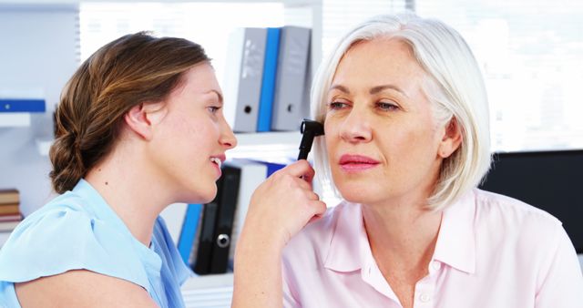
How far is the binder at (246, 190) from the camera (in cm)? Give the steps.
Endpoints: (233, 160), (232, 261)
Actual size ≈ 30.7 cm
Size in the image = sqrt((233 - 232)^2 + (261 - 160)^2) = 101 px
Focal length ≈ 790 px
Distance = focal length * actual size / size in the image = 790 * 30.7 / 101 = 240.1 cm
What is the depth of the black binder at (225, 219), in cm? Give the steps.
Endpoints: (230, 165), (220, 273)
Actual size ≈ 32.9 cm
Size in the image = sqrt((230 - 220)^2 + (273 - 165)^2) = 108 px
Distance = focal length * actual size / size in the image = 790 * 32.9 / 108 = 240.7 cm
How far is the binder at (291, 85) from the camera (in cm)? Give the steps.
Endpoints: (299, 26), (287, 131)
Actual size ≈ 31.5 cm
Size in the image = sqrt((299 - 287)^2 + (131 - 26)^2) = 106 px
Distance = focal length * actual size / size in the image = 790 * 31.5 / 106 = 234.8 cm
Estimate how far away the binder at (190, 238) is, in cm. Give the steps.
Endpoints: (200, 204), (185, 263)
Actual size ≈ 18.4 cm
Size in the image = sqrt((200 - 185)^2 + (263 - 204)^2) = 61 px
Distance = focal length * actual size / size in the image = 790 * 18.4 / 61 = 238.3 cm
